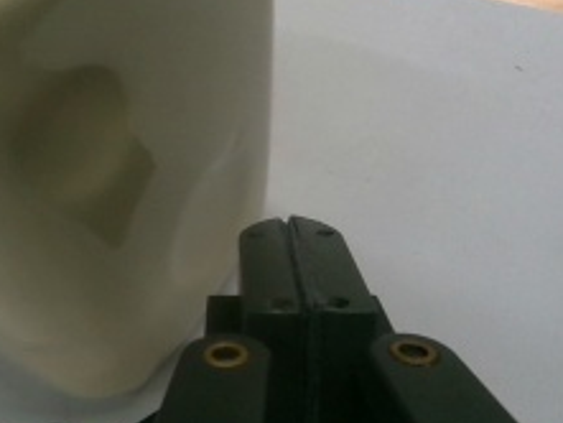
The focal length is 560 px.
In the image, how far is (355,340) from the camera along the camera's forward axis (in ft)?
0.253

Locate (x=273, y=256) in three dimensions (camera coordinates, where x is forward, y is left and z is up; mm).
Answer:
(94, 1, -8)

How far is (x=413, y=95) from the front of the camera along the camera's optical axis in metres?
0.204

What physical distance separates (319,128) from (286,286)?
11.6 centimetres

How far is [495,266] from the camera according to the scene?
0.163 meters

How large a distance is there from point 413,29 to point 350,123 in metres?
0.060

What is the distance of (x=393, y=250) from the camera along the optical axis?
0.165m

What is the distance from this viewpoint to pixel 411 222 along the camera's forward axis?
171 millimetres

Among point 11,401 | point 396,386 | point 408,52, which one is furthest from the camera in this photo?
point 408,52

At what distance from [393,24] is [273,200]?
10.1 cm

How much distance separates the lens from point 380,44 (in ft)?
0.723

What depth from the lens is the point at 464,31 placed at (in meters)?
0.226

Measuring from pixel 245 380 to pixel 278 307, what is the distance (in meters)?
0.018

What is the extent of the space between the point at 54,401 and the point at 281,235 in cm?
7.7

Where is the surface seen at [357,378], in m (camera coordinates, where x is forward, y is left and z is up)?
(0.075, -0.010, -0.023)

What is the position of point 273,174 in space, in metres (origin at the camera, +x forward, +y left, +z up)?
(0.179, 0.003, 0.012)

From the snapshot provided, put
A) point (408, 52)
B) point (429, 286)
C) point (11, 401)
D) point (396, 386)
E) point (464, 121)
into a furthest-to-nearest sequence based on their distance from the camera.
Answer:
point (408, 52), point (464, 121), point (429, 286), point (11, 401), point (396, 386)

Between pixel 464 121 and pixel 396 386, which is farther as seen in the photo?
pixel 464 121

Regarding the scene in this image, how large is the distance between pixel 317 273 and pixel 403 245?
3.30 inches

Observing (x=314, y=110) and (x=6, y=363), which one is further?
(x=314, y=110)

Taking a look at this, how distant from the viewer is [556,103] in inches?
8.00

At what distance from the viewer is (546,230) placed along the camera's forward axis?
0.171m

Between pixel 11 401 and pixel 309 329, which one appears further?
pixel 11 401
